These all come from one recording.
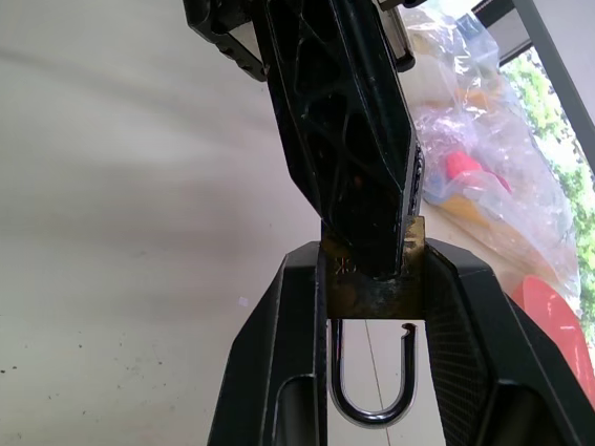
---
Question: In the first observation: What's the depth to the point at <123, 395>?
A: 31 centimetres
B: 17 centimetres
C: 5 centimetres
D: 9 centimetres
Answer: B

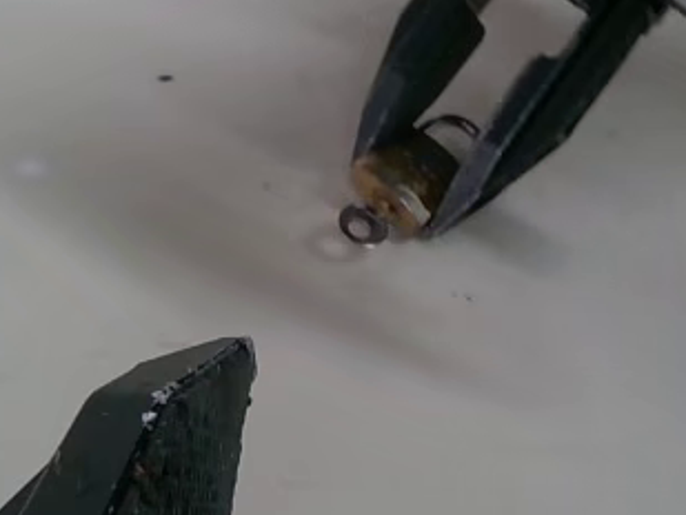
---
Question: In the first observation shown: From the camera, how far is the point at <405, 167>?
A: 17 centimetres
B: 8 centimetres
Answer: B

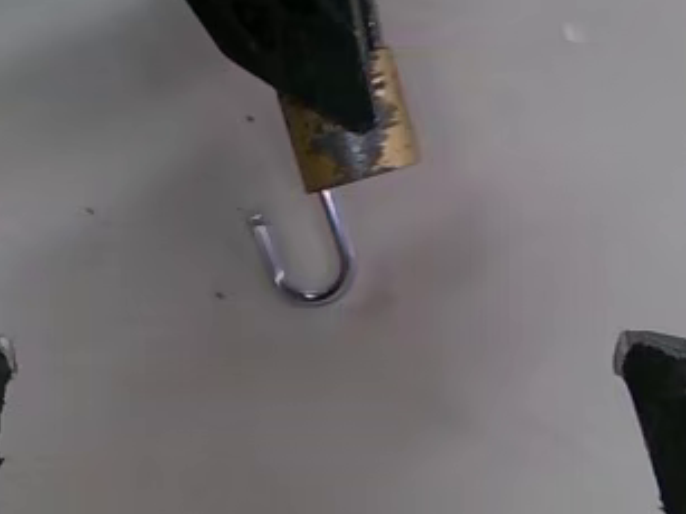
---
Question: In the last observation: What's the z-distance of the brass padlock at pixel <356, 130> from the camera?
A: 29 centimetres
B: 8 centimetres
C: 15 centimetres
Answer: C

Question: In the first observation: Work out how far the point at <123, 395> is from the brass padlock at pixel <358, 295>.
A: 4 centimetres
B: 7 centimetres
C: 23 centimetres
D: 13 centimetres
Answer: D

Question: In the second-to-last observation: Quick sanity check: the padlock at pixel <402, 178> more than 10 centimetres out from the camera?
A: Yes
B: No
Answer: A

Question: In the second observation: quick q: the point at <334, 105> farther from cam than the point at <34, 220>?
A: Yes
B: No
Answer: A

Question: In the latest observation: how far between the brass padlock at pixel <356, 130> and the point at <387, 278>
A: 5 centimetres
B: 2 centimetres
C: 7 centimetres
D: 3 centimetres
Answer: A

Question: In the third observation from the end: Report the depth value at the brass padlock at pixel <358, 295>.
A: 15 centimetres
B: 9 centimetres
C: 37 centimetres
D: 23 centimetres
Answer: B

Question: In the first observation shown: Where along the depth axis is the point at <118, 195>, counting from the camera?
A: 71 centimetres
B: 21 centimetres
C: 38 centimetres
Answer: B

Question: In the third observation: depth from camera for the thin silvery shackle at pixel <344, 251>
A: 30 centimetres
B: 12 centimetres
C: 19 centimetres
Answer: C

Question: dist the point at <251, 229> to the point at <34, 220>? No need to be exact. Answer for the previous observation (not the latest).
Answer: 5 centimetres

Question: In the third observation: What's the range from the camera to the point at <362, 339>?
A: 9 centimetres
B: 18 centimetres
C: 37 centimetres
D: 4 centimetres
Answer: B

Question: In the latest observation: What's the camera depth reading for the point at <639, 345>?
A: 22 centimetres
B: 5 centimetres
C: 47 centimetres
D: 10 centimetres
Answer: D

